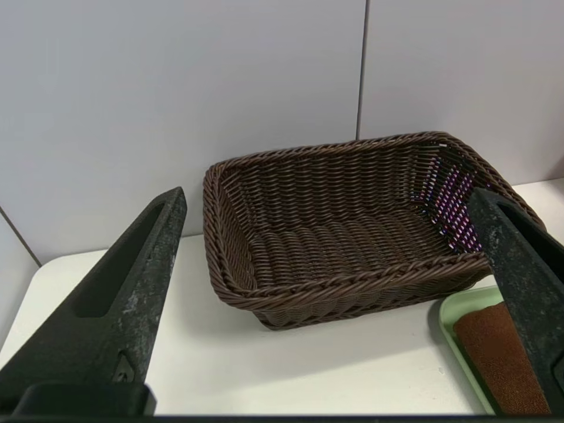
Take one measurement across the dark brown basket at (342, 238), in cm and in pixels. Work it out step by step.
Physical span ~ 18.9 cm
Edge pixels: (357, 141), (386, 309)
Span in pixels = sqrt((386 - 357)**2 + (309 - 141)**2) = 170 px
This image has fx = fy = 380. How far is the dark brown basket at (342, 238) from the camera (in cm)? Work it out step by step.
Distance = focal length * physical span / span in pixels = 380 * 18.9 / 170 = 42.2 cm
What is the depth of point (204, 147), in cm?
41.4
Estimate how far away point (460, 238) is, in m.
0.433
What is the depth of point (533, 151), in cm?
51.2
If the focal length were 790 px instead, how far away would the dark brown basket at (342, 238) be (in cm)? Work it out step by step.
Distance = focal length * physical span / span in pixels = 790 * 18.9 / 170 = 87.8 cm
